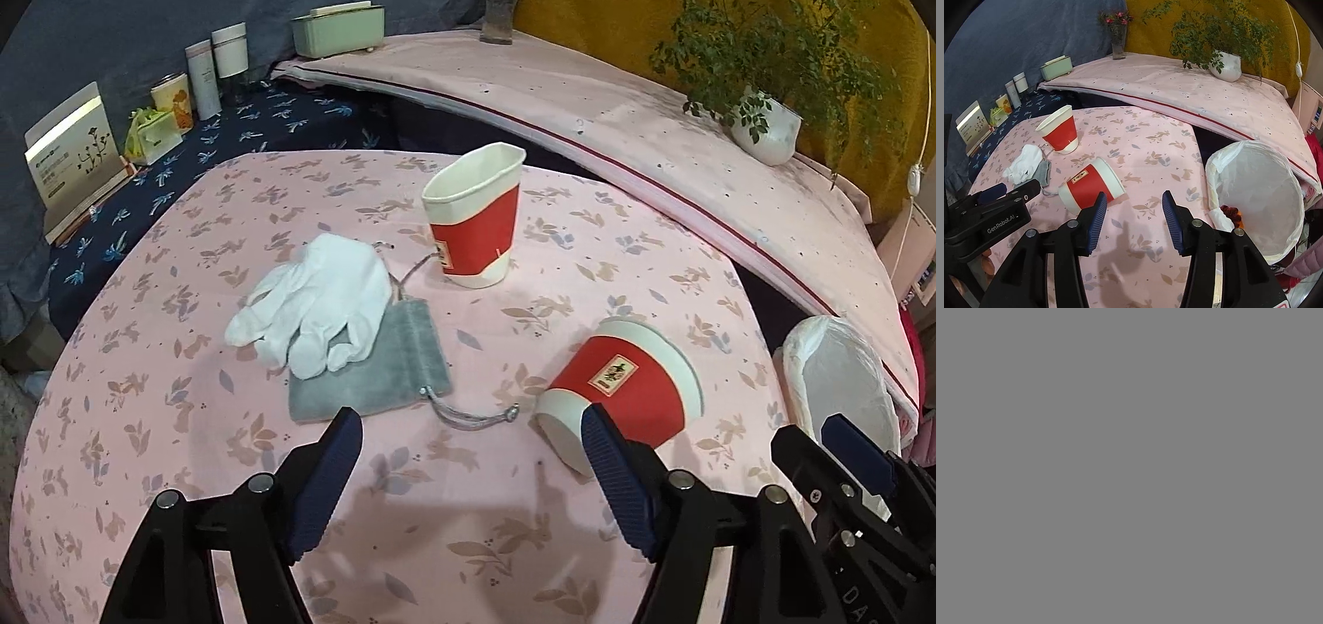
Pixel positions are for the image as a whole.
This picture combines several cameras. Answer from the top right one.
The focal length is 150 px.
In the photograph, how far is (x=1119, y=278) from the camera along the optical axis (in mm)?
138

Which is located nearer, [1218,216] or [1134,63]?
[1218,216]

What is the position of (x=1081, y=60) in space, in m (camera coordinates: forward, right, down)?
(0.893, -0.405, -0.762)

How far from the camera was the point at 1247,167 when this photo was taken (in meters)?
0.284

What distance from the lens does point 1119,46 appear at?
2.731 feet

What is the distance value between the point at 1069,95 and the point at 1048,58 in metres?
0.418

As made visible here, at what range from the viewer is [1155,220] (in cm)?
19.0

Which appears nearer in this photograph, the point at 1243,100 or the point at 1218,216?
the point at 1218,216

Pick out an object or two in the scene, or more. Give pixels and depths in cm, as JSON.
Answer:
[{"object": "bin", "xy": [1211, 185], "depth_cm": 19.7}]

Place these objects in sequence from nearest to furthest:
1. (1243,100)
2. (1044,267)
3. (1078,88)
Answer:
(1044,267) < (1243,100) < (1078,88)

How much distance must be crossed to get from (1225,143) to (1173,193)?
0.212 m

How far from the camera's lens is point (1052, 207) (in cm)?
21.2

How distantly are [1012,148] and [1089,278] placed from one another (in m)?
0.436

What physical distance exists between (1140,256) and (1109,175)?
4.65 inches

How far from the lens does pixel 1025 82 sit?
2.128 ft

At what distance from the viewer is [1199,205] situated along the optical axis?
194 mm

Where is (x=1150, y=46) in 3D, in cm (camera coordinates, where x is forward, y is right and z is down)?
(86.0, 12.0, -84.9)

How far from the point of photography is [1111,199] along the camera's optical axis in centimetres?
19.8
